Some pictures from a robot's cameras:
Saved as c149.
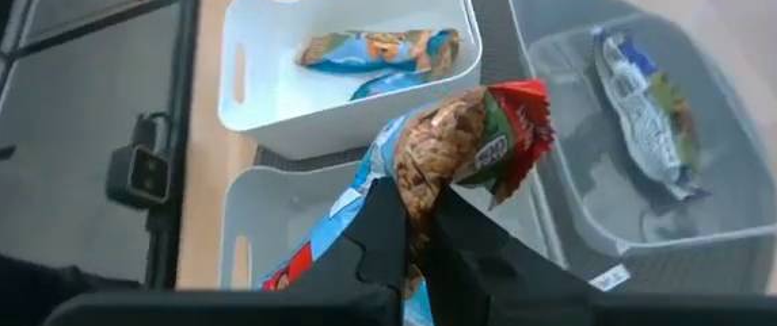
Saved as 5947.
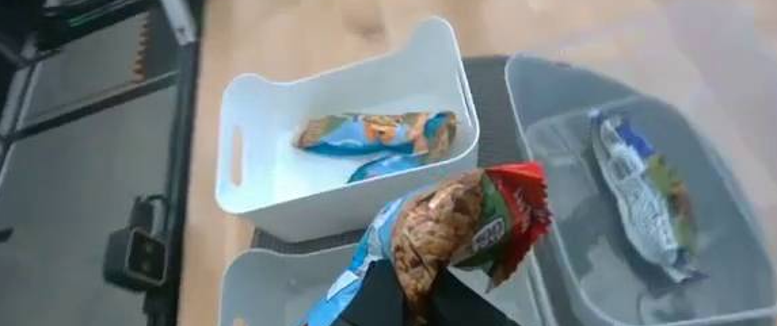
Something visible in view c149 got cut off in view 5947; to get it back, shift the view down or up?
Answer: Down
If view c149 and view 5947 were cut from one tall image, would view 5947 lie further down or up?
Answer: Up
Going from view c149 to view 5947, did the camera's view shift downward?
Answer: No
